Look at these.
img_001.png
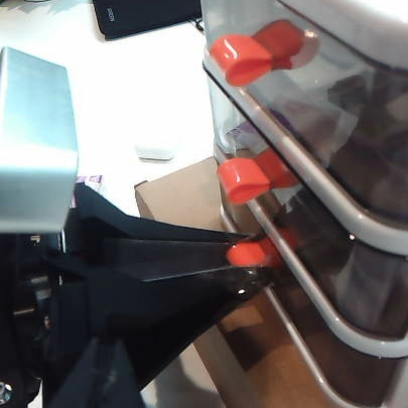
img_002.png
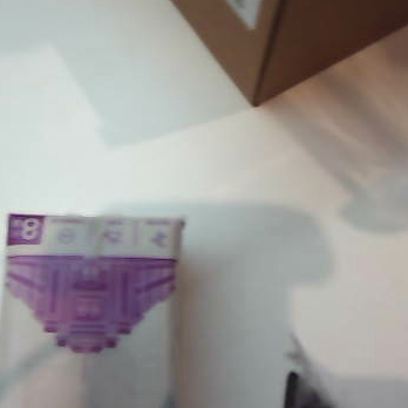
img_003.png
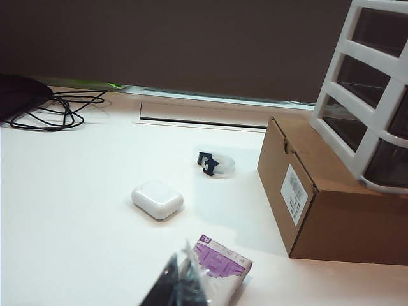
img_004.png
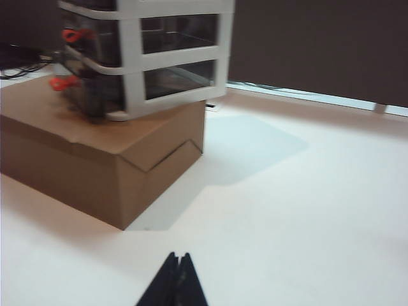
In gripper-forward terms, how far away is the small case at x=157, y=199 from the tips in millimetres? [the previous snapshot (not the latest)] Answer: Roughly 192 millimeters.
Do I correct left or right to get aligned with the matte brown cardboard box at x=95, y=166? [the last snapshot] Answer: left
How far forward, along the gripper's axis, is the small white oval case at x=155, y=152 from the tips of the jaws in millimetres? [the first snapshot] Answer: Looks like 340 millimeters.
